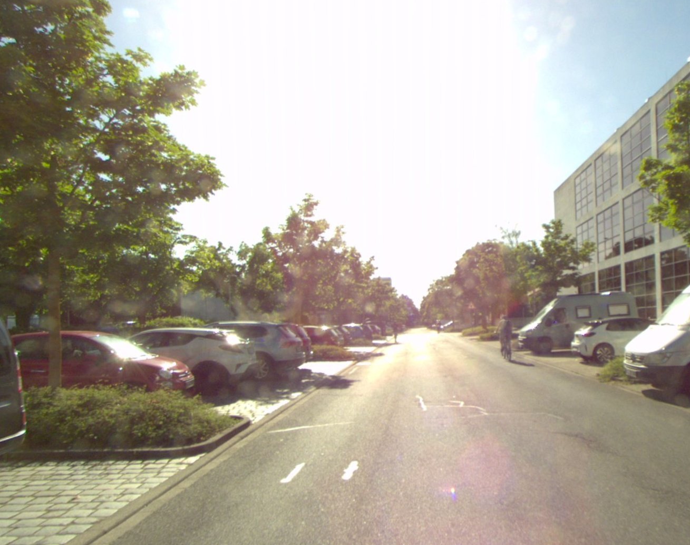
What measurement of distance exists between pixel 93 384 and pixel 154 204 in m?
3.38

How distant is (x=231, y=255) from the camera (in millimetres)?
43486

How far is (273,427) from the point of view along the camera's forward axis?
26.8 feet

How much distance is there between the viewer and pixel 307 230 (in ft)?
71.4

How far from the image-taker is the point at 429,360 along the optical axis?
1734 centimetres

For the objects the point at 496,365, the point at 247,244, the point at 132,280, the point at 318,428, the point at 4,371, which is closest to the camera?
the point at 4,371

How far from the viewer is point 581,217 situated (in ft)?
140

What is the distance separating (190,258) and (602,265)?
31.2 meters

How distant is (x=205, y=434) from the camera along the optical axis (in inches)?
270

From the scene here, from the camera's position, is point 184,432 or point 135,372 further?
point 135,372

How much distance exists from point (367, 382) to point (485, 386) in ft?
12.5

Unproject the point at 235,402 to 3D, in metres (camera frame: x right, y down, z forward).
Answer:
(-2.29, 2.85, 10.57)

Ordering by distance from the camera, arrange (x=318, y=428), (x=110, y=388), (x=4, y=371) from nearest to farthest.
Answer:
(x=4, y=371)
(x=318, y=428)
(x=110, y=388)

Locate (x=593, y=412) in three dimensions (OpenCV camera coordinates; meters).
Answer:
(4.08, 2.29, 7.16)

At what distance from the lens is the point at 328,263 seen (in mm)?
19954

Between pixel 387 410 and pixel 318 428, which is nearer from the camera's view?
pixel 318 428

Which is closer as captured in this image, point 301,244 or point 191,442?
point 191,442

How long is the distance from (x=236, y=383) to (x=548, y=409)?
6.71 metres

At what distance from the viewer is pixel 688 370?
25.3ft

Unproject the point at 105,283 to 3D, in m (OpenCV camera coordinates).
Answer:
(-12.42, 0.78, 27.82)

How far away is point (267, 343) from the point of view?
1355 centimetres

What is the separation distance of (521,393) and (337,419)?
3.87 m

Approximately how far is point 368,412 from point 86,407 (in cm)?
435
